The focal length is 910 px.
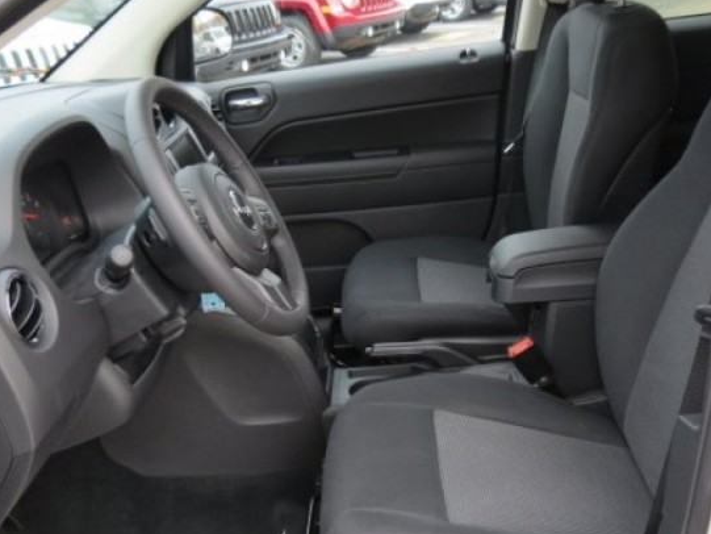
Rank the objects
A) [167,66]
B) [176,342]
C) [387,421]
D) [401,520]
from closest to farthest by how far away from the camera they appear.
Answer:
1. [401,520]
2. [387,421]
3. [176,342]
4. [167,66]

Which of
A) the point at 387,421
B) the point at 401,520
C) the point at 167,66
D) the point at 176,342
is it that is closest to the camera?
the point at 401,520

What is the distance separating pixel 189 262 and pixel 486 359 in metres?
0.94

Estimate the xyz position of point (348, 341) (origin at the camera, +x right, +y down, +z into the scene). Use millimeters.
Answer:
(-16, 186, 2291)

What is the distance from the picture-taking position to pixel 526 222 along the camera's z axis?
107 inches

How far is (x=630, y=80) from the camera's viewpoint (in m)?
1.98

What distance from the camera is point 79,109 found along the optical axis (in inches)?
68.7

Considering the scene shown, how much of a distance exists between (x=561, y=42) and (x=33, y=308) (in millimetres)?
1606

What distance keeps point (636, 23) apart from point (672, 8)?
927 mm

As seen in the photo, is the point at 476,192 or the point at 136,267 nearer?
the point at 136,267

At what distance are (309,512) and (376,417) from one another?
312 mm

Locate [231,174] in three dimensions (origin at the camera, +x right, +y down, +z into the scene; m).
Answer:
(-0.23, -0.18, 1.73)

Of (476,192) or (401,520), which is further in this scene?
(476,192)

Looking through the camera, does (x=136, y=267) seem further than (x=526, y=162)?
No

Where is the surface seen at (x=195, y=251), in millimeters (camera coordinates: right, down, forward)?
(-226, -21, 1290)

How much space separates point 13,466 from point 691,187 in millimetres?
1092

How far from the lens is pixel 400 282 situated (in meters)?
2.33

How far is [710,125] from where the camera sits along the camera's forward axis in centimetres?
147

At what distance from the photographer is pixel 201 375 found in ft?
6.06

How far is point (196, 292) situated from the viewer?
1.63 m

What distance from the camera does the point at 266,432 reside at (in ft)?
6.13

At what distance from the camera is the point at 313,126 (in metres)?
2.82

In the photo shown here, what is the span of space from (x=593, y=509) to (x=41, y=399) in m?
0.78
